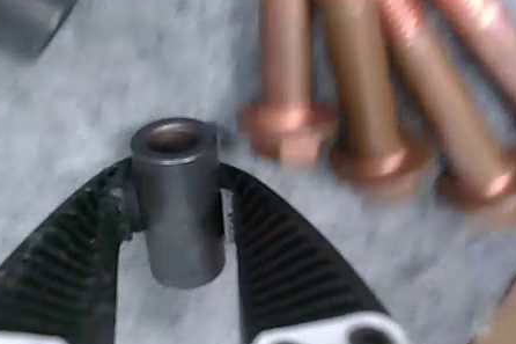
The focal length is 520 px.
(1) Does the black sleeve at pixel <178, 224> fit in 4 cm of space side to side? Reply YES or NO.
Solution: YES
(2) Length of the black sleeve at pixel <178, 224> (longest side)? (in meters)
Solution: 0.040 m
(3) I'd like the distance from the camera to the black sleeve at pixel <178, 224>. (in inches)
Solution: 4.5 in
